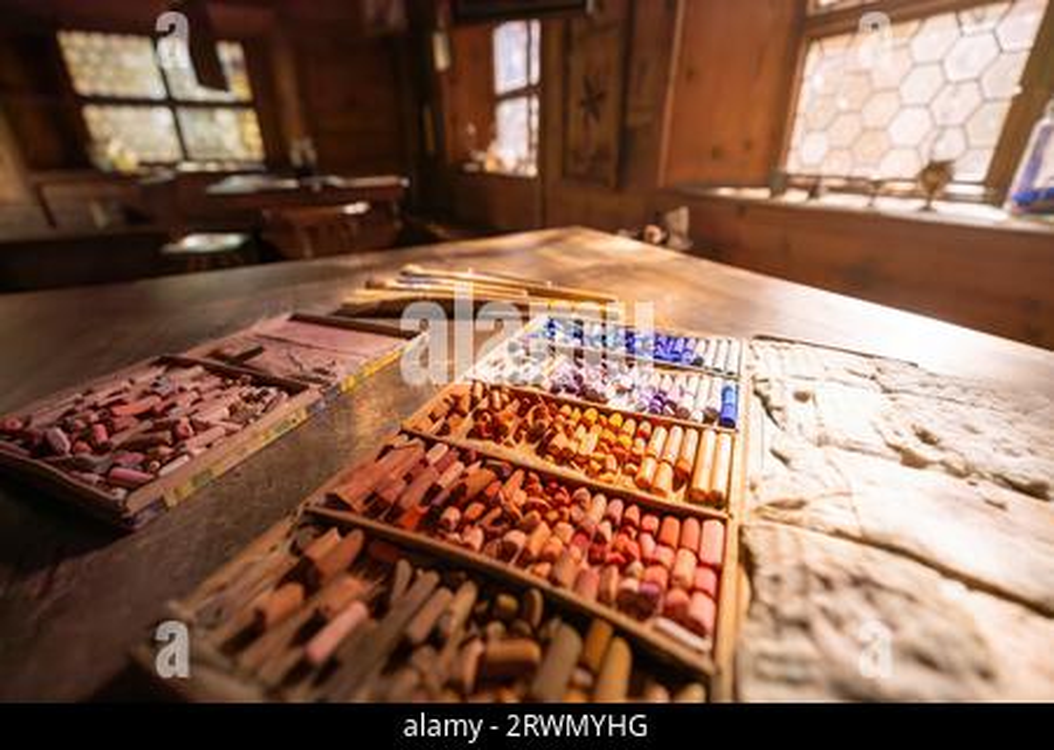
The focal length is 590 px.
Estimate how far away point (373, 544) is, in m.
0.342
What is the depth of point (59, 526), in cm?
35.2
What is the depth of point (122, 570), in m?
0.335
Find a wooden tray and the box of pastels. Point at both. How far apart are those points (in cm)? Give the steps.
Wooden tray: pixel (279, 558), depth ≈ 33.3 cm
Box of pastels: pixel (404, 629), depth ≈ 31.2 cm
Difference across the image ≈ 8.0 cm
Depth difference = 33.3 − 31.2 = 2.1 cm
Straight-line distance = √(difference across the image² + depth difference²) = √(8.0² + 2.1²) = 8.3 cm
